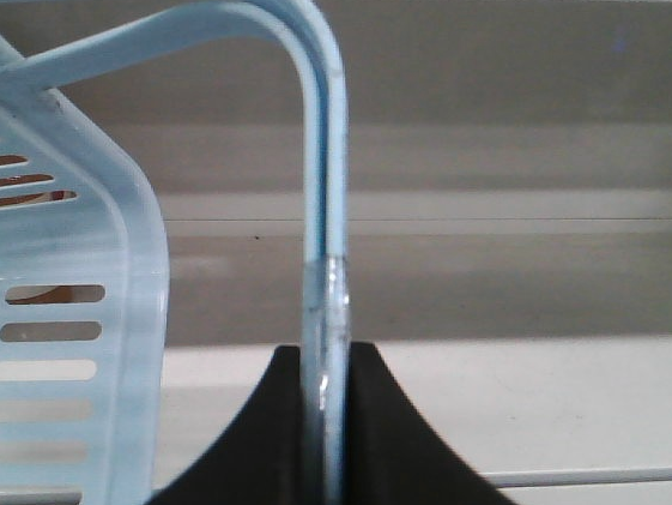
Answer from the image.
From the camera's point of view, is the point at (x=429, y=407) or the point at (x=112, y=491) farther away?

The point at (x=429, y=407).

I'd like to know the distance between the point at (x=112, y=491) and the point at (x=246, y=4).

~0.205 m.

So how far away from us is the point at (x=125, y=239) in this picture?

~0.245 m.

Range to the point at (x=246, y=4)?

~0.122 m.

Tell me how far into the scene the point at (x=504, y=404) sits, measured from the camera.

~0.430 m.

